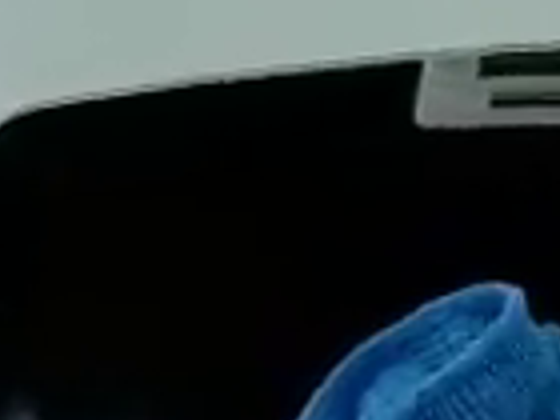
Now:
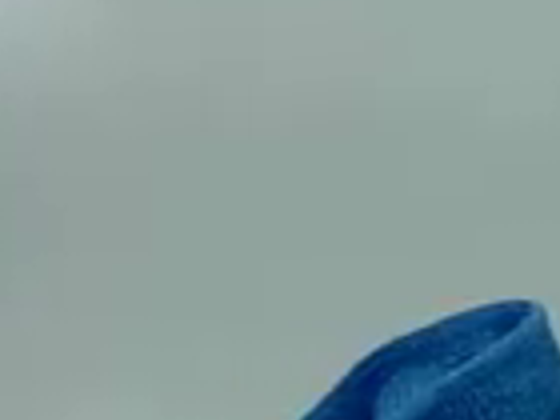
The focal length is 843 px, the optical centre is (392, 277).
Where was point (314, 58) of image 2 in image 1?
out of view
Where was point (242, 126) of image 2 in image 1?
out of view
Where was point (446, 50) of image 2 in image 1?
out of view
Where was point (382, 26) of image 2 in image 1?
out of view
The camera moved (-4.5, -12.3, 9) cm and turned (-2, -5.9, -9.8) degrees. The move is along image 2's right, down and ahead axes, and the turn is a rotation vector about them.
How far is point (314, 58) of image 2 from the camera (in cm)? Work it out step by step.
Match in image 1: out of view, so can't triangulate
Depth: about 23.6 cm
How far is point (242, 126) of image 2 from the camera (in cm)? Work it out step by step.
Match in image 1: out of view, so can't triangulate
Depth: about 22.9 cm
